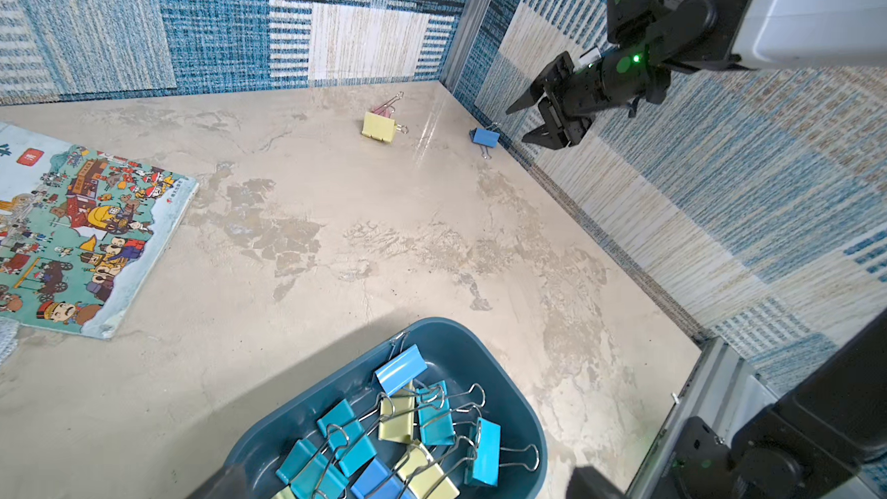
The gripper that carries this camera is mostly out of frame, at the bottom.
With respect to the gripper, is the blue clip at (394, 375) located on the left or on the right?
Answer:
Left, that's it.
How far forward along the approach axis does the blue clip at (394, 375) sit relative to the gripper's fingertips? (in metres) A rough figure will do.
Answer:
0.18 metres or so.
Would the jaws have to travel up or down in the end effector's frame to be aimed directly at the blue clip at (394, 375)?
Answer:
Shift down.
